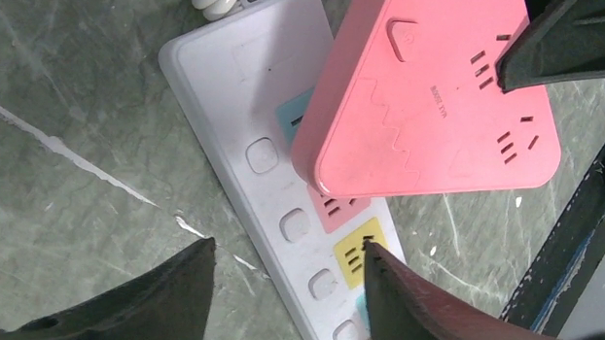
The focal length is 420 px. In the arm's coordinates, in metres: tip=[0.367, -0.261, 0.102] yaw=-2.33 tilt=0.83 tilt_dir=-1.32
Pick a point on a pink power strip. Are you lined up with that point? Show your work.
Pink power strip: pixel (413, 128)
Where the gripper would land if lowered vertically: (209, 200)
Gap right in the image ~ 0.063 m
Gap up in the image ~ 0.042 m
Image right, in the arm's axes = (cos(yaw), sin(yaw)) = (cos(-2.33), sin(-2.33)) = (-0.688, -0.725)
Image up, in the arm's axes = (-sin(yaw), cos(yaw)) = (0.725, -0.688)
Move = gap right * image right + gap up * image up = 0.063 * (-0.688, -0.725) + 0.042 * (0.725, -0.688) = (-0.013, -0.075) m
Target = tip + move = (0.367, -0.261) + (-0.013, -0.075) = (0.354, -0.336) m
Length of the move = sqrt((-0.013)**2 + (-0.075)**2) = 0.076 m
Lined up (within 0.02 m)? 0.076 >= 0.02, so no
